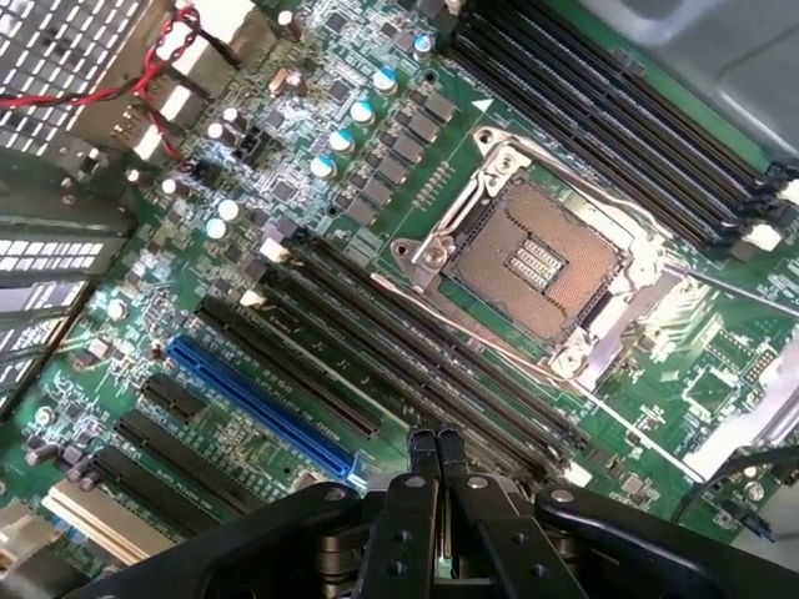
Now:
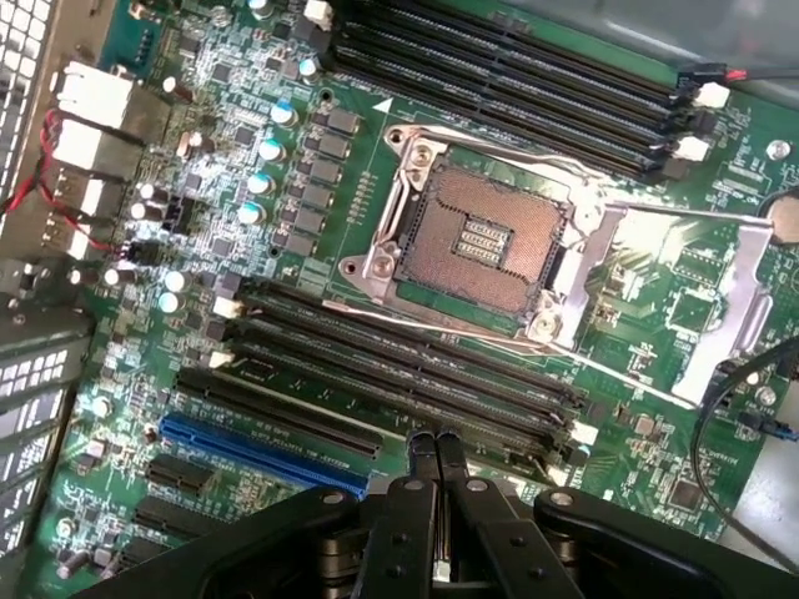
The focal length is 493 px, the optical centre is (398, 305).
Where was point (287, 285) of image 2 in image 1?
[336, 247]
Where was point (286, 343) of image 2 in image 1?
[317, 303]
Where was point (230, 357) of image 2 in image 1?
[262, 300]
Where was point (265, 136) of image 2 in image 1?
[359, 97]
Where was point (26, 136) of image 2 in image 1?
[136, 23]
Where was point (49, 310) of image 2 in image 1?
[95, 199]
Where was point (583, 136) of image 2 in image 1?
[662, 193]
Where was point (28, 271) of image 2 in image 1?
[92, 155]
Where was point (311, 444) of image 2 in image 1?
[310, 408]
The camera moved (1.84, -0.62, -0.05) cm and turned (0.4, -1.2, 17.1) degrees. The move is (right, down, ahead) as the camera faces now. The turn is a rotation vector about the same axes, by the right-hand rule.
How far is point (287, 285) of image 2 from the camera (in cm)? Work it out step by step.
In image 1: (336, 247)
Lens distortion: small
Without the rotation = (336, 247) rotated by (-0.4, 1.2, -17.1) degrees = (333, 270)
Shift in x = 333 − 287 = 46 px
Pixels from centre = 333 − 398 = -65 px
Depth = (focal length × move right − pixels from centre × move ahead) / shift = (493 × 1.84 − (-65) × (-0.05)) / 46 = (907.12 − 3.25) / 46 = 903.87 / 46 = 19.6 cm
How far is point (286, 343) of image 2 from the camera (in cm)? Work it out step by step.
In image 1: (317, 303)
Lens distortion: small
Without the rotation = (317, 303) rotated by (-0.4, 1.2, -17.1) degrees = (331, 329)
Shift in x = 331 − 286 = 45 px
Pixels from centre = 331 − 398 = -67 px
Depth = (focal length × move right − pixels from centre × move ahead) / shift = (493 × 1.84 − (-67) × (-0.05)) / 45 = (907.12 − 3.35) / 45 = 903.77 / 45 = 20.1 cm
